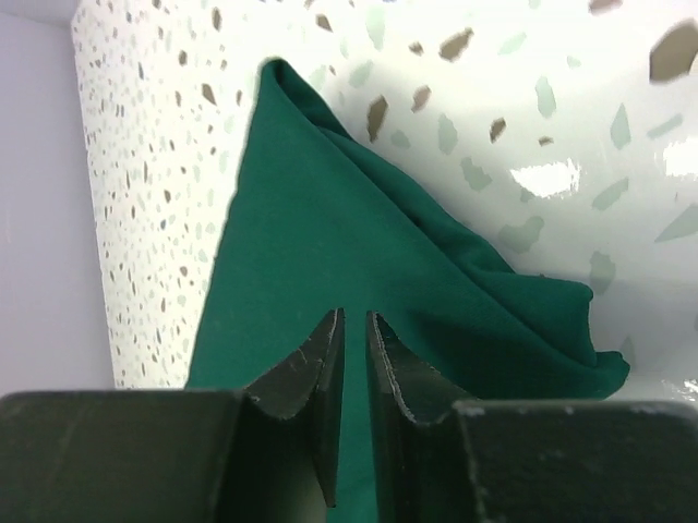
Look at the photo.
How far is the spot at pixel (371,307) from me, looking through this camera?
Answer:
The depth is 17.4cm.
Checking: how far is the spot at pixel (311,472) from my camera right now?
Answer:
Looks like 6.7cm.
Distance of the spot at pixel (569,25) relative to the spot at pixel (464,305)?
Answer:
Around 12.1cm, point to point.
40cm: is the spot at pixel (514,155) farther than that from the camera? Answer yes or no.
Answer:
no
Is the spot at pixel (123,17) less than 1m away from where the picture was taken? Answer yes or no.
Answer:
yes
